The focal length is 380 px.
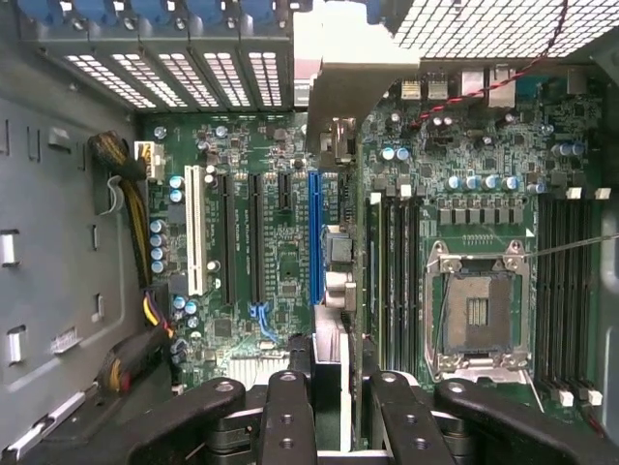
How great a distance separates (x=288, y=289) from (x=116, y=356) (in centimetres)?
11.3

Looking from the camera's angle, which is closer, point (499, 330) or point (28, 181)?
point (28, 181)

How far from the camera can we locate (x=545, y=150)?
0.878 feet

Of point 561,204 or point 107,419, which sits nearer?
point 107,419

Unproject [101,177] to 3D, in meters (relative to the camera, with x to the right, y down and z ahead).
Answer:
(-0.116, -0.033, 0.212)

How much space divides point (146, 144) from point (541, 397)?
32.3 cm

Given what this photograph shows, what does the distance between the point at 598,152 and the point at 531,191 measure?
5.7 centimetres

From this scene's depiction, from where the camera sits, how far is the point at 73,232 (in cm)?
18.6

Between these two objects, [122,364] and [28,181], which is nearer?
[28,181]

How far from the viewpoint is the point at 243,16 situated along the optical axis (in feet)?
0.49

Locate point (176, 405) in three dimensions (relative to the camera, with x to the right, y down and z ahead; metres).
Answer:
(-0.032, 0.041, 0.092)

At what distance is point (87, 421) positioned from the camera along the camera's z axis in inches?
6.61

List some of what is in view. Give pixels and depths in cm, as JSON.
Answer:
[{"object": "gpu", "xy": [329, 339], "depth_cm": 12.6}, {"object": "motherboard", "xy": [271, 253], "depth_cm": 26.5}]

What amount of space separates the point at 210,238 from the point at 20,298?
124mm

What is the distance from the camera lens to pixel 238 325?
10.50 inches

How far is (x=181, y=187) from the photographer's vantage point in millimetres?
256

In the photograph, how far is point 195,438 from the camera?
0.298 feet

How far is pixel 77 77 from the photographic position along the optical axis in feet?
0.61
